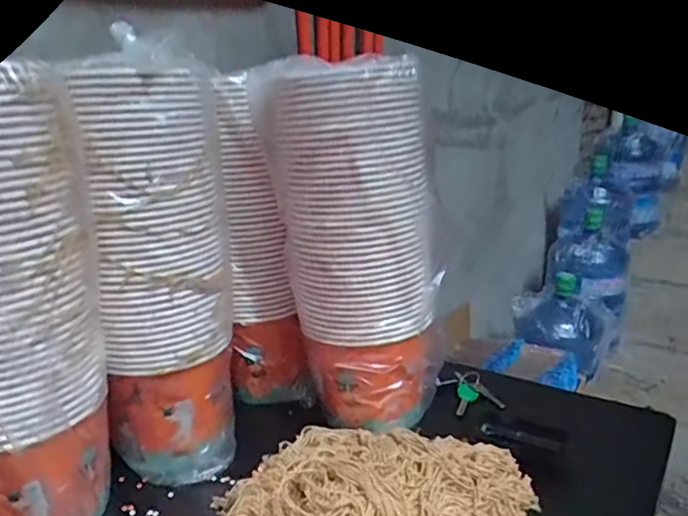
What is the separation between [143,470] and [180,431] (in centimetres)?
6.6

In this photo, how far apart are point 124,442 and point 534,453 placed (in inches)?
18.64

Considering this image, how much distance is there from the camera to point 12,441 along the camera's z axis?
17.68 inches

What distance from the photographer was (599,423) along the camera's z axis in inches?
27.19

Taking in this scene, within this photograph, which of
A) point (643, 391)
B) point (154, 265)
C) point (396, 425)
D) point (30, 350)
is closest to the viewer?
point (30, 350)

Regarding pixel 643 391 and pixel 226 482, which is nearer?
pixel 226 482

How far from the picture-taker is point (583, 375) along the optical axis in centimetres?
178.2

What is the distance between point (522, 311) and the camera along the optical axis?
175.9 cm

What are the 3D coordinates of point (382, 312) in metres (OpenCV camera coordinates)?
(0.044, 0.064, 0.653)

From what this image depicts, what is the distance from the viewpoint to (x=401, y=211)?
26.83 inches

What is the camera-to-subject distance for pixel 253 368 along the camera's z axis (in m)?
0.765

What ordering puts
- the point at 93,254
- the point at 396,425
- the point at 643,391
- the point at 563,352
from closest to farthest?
the point at 93,254 → the point at 396,425 → the point at 563,352 → the point at 643,391

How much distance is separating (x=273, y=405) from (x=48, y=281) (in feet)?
1.276

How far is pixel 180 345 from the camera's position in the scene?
0.613 m

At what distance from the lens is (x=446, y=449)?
22.13 inches

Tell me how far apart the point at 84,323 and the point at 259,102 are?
0.997ft

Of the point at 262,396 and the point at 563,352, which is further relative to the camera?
the point at 563,352

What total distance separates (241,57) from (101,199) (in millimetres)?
423

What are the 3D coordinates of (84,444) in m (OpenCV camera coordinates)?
(-0.240, 0.173, 0.519)

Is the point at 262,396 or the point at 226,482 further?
the point at 262,396

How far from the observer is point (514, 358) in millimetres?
1551

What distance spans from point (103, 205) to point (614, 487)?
637 mm

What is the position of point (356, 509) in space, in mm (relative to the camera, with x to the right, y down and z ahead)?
(11, 211, 470)
